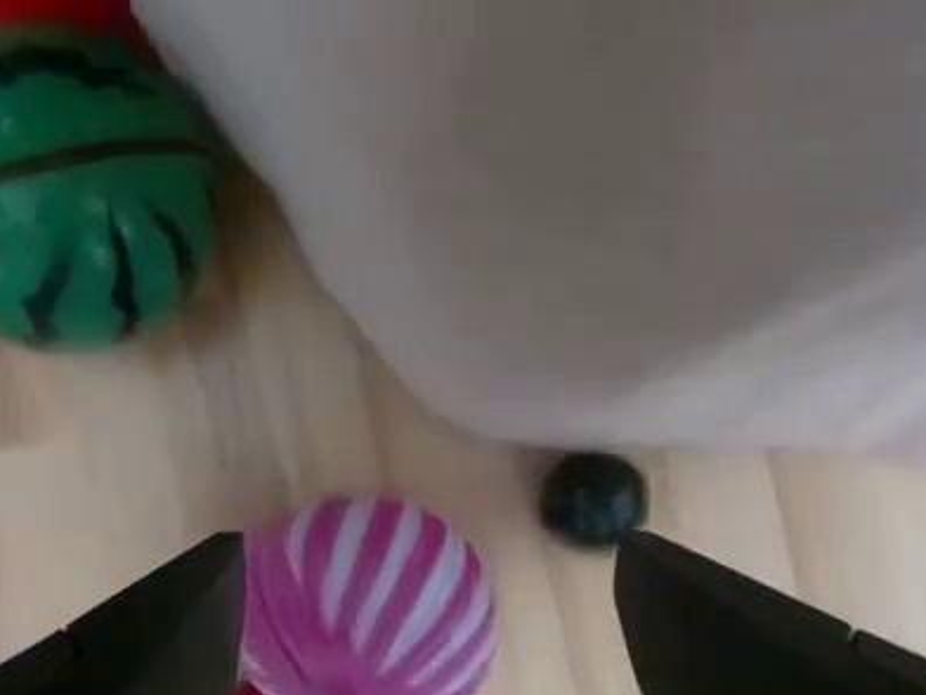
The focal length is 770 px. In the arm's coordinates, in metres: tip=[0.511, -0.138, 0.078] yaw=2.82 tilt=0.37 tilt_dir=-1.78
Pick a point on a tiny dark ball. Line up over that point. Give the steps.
Tiny dark ball: at (594, 499)
Where the gripper would land: (438, 528)
Offset right in the picture: about 0.035 m
Offset up in the picture: about 0.004 m
Picture right, in the arm's axes = (cos(yaw), sin(yaw)) = (cos(2.82), sin(2.82)) = (-0.949, 0.316)
Picture up, in the arm's axes = (-sin(yaw), cos(yaw)) = (-0.316, -0.949)
Move = offset right * picture right + offset up * picture up = 0.035 * (-0.949, 0.316) + 0.004 * (-0.316, -0.949) = (-0.034, 0.007) m
New position = tip + move = (0.511, -0.138) + (-0.034, 0.007) = (0.477, -0.131) m
Length of the move = sqrt((-0.034)^2 + 0.007^2) = 0.035 m
Lined up to begin with (within 0.02 m)? 0.035 >= 0.02, so no
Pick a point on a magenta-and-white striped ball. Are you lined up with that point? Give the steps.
Magenta-and-white striped ball: at (369, 618)
Where the gripper would land: (438, 528)
Offset right in the picture: about -0.013 m
Offset up in the picture: about -0.016 m
Picture right, in the arm's axes = (cos(yaw), sin(yaw)) = (cos(2.82), sin(2.82)) = (-0.949, 0.316)
Picture up, in the arm's axes = (-sin(yaw), cos(yaw)) = (-0.316, -0.949)
Move = offset right * picture right + offset up * picture up = -0.013 * (-0.949, 0.316) + (-0.016) * (-0.316, -0.949) = (0.017, 0.011) m
New position = tip + move = (0.511, -0.138) + (0.017, 0.011) = (0.528, -0.127) m
Length of the move = sqrt(0.017^2 + 0.011^2) = 0.02025 m
Lined up (within 0.02 m)? 0.02025 >= 0.02, so no
